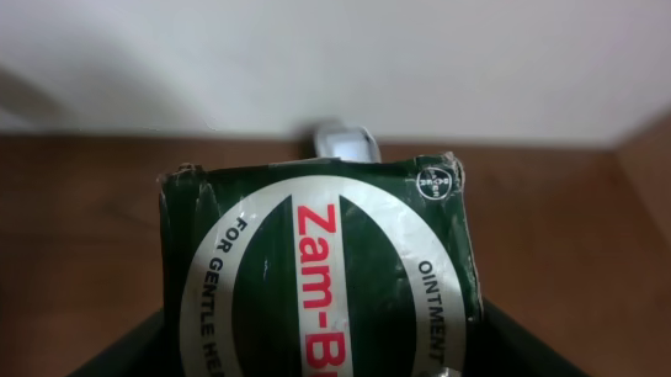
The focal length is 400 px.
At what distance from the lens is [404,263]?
0.079 m

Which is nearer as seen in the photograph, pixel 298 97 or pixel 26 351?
pixel 26 351

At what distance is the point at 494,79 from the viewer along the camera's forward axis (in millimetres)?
591

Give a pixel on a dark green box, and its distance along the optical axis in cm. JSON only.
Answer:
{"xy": [324, 279], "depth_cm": 7.7}

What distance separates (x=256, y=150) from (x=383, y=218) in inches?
19.99

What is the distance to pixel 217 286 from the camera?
7.5 centimetres

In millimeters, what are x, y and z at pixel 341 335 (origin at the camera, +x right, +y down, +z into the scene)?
(1, 27, 75)

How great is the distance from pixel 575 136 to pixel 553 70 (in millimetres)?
338

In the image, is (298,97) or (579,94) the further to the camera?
(579,94)

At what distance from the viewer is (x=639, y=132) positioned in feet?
3.028

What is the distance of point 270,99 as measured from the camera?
493mm

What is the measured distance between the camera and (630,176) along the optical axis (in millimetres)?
951

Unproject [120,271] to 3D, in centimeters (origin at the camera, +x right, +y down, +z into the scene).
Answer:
(-23.3, 9.0, 42.3)

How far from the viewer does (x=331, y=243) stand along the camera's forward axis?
0.257 ft

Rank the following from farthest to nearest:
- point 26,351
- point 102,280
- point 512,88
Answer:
point 512,88, point 102,280, point 26,351

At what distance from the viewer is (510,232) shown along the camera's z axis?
70.3 centimetres

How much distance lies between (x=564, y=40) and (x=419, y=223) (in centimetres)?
59.1

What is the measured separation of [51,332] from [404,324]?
1.404ft
